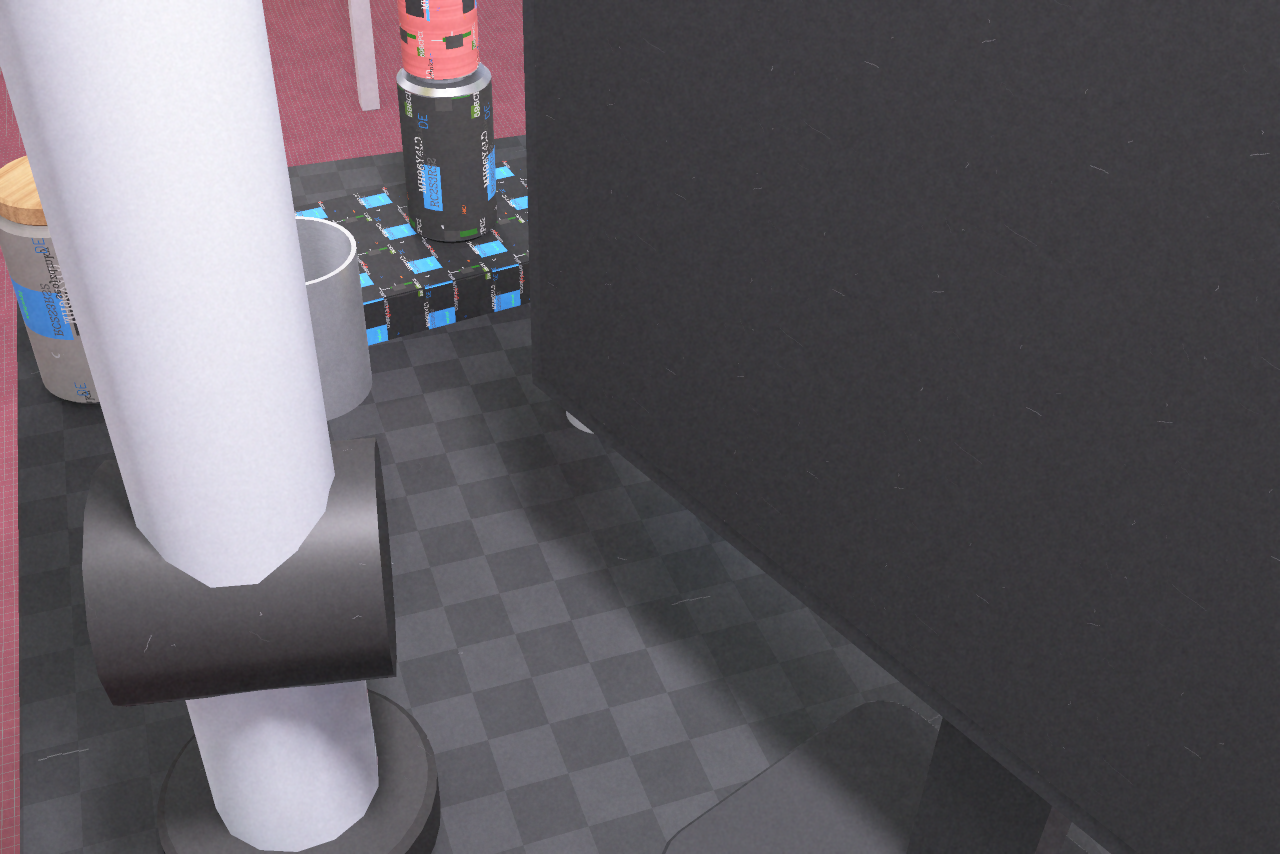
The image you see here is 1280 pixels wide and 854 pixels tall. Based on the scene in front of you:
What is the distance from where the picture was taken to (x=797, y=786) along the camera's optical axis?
65.8 centimetres

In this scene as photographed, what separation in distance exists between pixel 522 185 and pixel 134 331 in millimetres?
673

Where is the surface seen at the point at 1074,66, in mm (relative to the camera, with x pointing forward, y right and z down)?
(373, 121, -100)

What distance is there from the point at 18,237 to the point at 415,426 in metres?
0.263

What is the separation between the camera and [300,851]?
59.4 cm

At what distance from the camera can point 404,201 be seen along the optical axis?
103.9 cm

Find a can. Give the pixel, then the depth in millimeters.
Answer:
[449,156], 944 millimeters

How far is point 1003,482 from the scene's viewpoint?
1.500ft

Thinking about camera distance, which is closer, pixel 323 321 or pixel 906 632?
pixel 906 632

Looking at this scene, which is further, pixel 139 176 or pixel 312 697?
pixel 312 697

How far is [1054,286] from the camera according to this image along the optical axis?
40.8 cm

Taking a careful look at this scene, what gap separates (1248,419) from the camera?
1.224 feet

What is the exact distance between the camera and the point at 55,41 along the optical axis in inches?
13.85

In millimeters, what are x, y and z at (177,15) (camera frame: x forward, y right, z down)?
(355, -122, -109)

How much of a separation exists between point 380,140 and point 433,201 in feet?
7.315

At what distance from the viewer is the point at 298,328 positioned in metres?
0.448

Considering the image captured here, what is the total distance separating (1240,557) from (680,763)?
351 mm

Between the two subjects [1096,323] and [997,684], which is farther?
[997,684]
